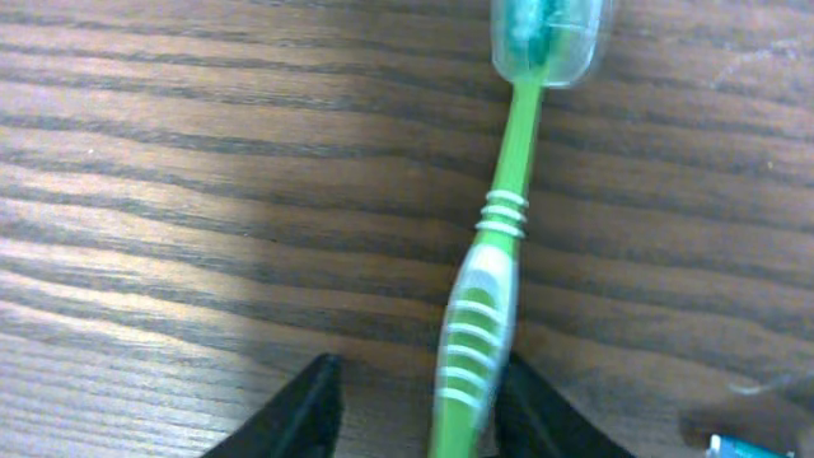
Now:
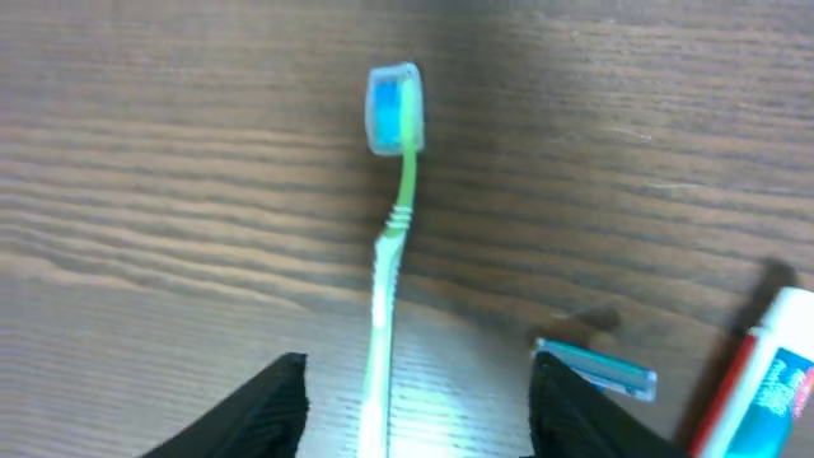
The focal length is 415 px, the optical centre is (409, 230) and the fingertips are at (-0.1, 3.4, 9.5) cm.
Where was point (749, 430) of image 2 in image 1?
out of view
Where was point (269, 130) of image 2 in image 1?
[195, 35]
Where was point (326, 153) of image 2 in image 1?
[308, 81]
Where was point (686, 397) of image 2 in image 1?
out of view
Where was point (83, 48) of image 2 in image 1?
out of view
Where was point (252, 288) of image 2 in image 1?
[172, 332]
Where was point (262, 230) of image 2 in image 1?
[187, 227]
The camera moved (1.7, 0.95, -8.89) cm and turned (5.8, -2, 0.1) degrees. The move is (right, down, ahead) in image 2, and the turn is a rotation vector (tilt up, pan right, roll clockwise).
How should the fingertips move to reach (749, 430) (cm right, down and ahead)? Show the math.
Same point in image 1: out of view, so can't triangulate
Estimated depth ≈ 14.9 cm
Right of the camera ≈ 12.4 cm
Down from the camera ≈ 7.3 cm
From the fingertips = (right, down, depth) - fingertips = (12.4, 7.3, 14.9) - (-0.1, 3.4, 9.5) = (12.5, 3.9, 5.4) cm
Would the fingertips close on that exact spot? no
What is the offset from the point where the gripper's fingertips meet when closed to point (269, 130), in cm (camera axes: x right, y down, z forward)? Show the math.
Same point in image 1: (195, 35)
Lens distortion: small
Without the rotation = (195, 35) rotated by (-5.8, 2, -0.1) degrees = (221, 87)
Shift in x = 221 - 269 = -48 px
Pixels from centre = 221 - 409 = -188 px
Depth = (focal length × move right - pixels from centre × move ahead) / shift = (415 × 1.7 - (-188) × (-8.89)) / (-48) = (705.5 - 1671.32) / (-48) = -965.82 / (-48) = 20.1 cm
Right of the camera = (x - centre x) × depth / focal length = (269 - 409) × 20.1 / 415 = -6.8 cm
Down from the camera = (y - centre y) × depth / focal length = (130 - 230) × 20.1 / 415 = -4.8 cm
From the fingertips = (right, down, depth) - fingertips = (-6.8, -4.8, 20.1) - (-0.1, 3.4, 9.5) = (-6.7, -8.2, 10.6) cm
Would the fingertips close on that exact spot? no
